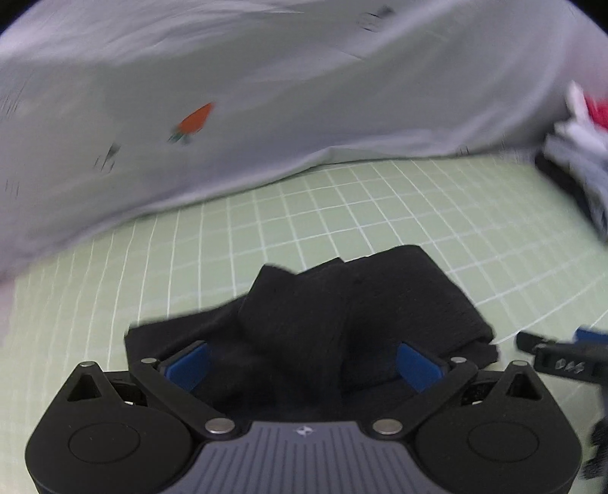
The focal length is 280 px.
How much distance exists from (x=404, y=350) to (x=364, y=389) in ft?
0.284

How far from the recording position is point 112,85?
25.0cm

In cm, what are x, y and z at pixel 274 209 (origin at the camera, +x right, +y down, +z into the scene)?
(-3.2, -7.5, 36.2)

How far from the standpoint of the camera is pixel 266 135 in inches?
14.83

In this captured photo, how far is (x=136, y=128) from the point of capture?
309 mm

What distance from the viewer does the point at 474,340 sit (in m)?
0.200

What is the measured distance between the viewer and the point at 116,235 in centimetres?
38.0

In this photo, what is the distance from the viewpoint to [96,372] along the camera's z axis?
7.4 cm

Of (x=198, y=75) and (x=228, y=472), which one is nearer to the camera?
(x=228, y=472)

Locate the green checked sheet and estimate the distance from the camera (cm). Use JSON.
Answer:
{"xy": [342, 205], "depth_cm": 35.0}

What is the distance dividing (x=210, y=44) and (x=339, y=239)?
0.288 metres

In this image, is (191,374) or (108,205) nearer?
(191,374)

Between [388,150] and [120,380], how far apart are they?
0.461 meters

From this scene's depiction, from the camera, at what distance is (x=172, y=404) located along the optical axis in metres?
0.066

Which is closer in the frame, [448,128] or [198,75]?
[198,75]

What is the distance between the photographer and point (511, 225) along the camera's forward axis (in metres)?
0.291

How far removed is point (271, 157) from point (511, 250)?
13.66 inches

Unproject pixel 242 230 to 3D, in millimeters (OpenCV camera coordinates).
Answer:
(-69, -47, 342)

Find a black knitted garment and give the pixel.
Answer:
(342, 315)
